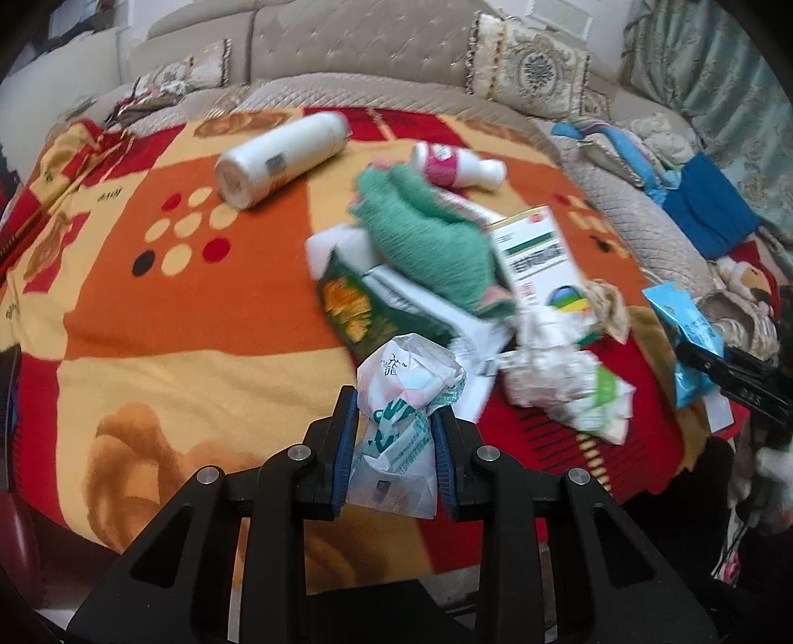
Operator: Which lies at a shorter distance from the camera: the blanket at (173,307) or the white bottle at (277,158)?
Robot: the blanket
Operator: depth check: the pink-labelled bottle at (456,166) vs the medicine box at (540,262), which is farther
Robot: the pink-labelled bottle
Operator: Does the green cloth at (426,238) have a width larger than 100 mm? Answer yes or no.
Robot: no
Operator: Check which of the dark green packet at (357,307) and the crumpled white-and-green plastic wrapper at (406,391) is farther from the camera.
Robot: the dark green packet
Operator: Estimate the camera's range to the green cloth at (426,238). (Unit: millimeters)
Robot: 177 mm
